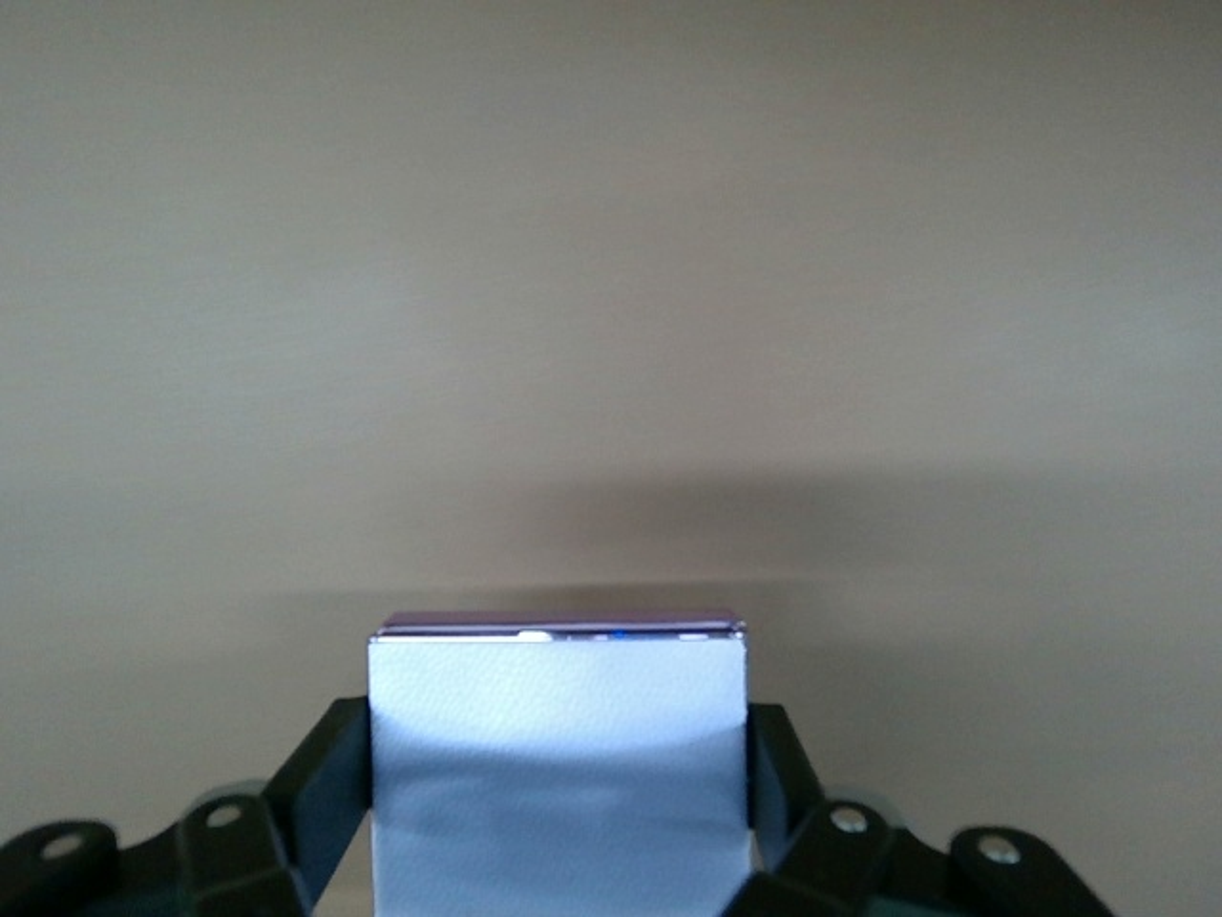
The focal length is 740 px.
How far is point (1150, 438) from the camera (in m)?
0.23
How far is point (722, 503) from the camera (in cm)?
22.3
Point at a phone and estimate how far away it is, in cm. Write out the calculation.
Position in the image: (562, 753)
Endpoints: (373, 764), (745, 764)
Size in pixels = 745 - 373 = 372 px
True size ≈ 7.0 cm
Distance from the camera = focal length · true size / size in pixels = 740 · 7.0 / 372 = 13.9 cm
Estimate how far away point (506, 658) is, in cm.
13.8
